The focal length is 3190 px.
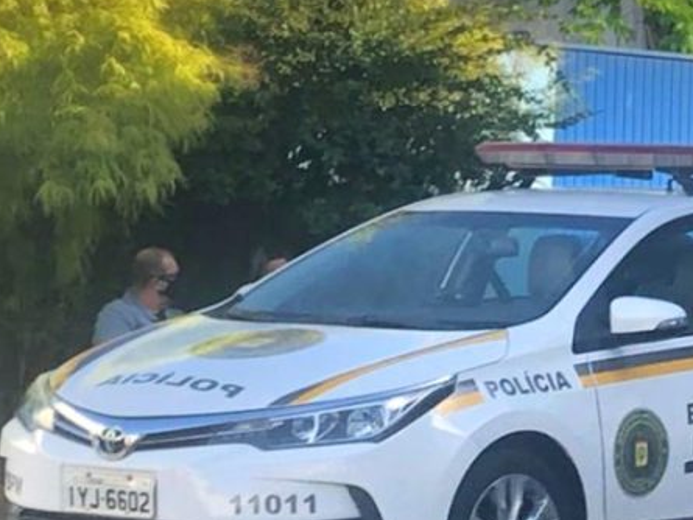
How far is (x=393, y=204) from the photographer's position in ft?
56.8

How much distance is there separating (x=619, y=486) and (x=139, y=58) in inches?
206

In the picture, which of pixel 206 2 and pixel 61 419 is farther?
pixel 206 2

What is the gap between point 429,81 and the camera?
1738cm

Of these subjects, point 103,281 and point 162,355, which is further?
point 103,281

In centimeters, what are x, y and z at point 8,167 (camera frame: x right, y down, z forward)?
(-160, -44, 1517)

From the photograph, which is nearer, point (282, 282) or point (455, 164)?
point (282, 282)

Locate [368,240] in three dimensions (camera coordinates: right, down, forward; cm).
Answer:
(8, -7, 1206)

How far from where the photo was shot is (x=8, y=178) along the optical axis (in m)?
15.2

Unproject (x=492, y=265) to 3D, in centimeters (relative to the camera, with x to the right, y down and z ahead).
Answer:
(53, 2, 1144)

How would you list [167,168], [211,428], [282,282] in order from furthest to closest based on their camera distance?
[167,168] → [282,282] → [211,428]

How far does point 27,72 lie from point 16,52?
0.50 feet

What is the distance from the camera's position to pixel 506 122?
1759 cm

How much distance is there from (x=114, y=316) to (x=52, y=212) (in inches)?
57.2

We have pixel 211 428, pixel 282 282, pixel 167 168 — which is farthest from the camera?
pixel 167 168

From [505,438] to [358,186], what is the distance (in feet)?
23.3

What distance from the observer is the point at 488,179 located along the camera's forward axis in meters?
17.4

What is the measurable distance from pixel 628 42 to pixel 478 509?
2660 centimetres

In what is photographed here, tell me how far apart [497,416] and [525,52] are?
880cm

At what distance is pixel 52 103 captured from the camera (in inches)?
592

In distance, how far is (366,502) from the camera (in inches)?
386

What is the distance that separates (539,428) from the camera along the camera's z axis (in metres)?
10.4

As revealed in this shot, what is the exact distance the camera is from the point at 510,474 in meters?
10.3
